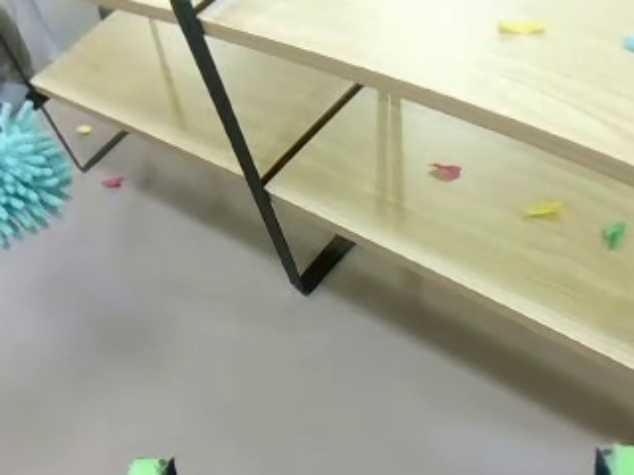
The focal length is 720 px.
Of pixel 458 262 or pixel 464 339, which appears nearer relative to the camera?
pixel 458 262

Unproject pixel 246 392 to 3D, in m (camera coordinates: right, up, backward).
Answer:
(-0.070, -0.151, -0.684)

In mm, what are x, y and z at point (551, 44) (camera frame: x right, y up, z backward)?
(136, 116, -396)

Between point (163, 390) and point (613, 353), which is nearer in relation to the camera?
point (613, 353)

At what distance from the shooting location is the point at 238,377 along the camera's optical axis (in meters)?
0.70

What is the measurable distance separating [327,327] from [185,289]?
0.17 m

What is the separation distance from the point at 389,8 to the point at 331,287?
1.177 feet

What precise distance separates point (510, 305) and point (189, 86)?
42.7cm

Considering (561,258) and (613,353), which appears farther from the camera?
(561,258)

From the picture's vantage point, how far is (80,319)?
79.0 centimetres

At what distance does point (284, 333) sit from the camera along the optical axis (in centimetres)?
71.8

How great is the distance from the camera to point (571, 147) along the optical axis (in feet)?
1.15

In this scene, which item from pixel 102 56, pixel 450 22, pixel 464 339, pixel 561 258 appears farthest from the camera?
pixel 102 56

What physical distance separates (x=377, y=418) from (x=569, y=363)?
0.612 feet

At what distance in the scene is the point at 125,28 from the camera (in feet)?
2.81

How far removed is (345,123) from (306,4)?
0.647ft

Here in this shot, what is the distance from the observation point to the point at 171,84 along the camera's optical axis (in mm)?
757

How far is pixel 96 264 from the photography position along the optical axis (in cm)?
83.9

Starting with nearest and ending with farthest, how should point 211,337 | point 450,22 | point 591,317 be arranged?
1. point 450,22
2. point 591,317
3. point 211,337

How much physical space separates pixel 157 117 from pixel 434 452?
0.43 m

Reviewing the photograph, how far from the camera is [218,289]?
2.531ft

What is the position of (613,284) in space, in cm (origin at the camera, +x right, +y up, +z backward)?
(21.5, -3.2, -48.8)

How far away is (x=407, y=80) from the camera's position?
398 millimetres
